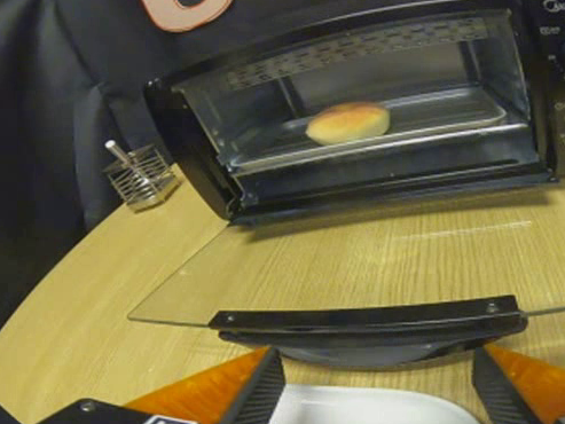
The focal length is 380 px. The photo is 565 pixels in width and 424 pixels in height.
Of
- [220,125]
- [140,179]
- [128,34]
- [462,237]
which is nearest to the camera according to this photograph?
[462,237]

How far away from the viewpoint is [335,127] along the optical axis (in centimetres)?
30.2

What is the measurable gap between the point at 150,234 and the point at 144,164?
167 mm

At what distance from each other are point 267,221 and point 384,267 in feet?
0.406

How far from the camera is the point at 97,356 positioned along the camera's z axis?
12.12 inches

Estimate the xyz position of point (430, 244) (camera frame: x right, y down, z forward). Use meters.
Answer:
(0.111, 0.028, 0.267)

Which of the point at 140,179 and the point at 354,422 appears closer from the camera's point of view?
the point at 354,422

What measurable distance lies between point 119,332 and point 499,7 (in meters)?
0.438

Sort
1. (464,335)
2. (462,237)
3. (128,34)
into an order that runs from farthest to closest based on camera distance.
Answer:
(128,34) > (462,237) > (464,335)

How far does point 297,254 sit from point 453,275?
0.139 m

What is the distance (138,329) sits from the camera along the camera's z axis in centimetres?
32.3

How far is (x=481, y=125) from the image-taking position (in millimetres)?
246

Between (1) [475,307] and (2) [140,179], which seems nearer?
(1) [475,307]

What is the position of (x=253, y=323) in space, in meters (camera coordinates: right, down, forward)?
(-0.019, 0.074, 0.213)

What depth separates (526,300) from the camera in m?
0.188

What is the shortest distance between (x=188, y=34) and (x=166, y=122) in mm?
747

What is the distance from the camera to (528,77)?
0.633 ft

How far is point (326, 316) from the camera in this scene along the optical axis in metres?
0.196

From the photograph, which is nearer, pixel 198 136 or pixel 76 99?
pixel 198 136

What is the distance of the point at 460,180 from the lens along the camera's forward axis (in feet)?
0.872

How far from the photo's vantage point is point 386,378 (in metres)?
0.185

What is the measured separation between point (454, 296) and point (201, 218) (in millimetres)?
352

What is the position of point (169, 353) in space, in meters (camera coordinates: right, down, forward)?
(-0.098, 0.127, 0.277)
